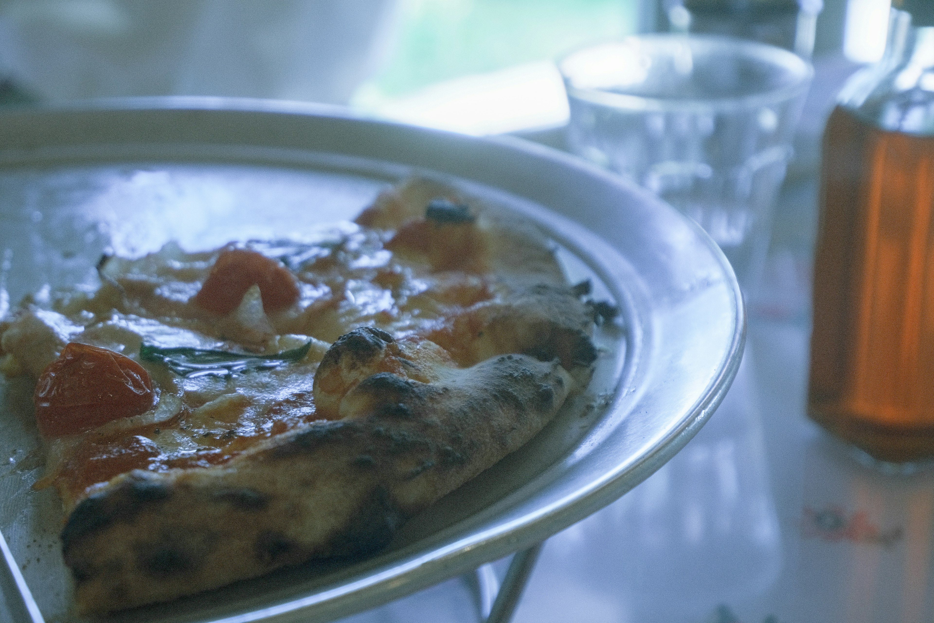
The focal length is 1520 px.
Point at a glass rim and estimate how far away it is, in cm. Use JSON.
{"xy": [697, 104], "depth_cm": 48.6}
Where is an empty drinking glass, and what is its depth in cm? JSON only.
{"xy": [693, 128], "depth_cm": 50.3}
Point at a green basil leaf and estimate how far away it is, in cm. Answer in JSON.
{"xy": [218, 361], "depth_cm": 36.1}
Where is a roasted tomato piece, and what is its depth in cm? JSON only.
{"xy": [90, 390], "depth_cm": 34.2}
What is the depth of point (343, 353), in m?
0.341
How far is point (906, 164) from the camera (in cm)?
40.7
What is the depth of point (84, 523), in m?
0.296
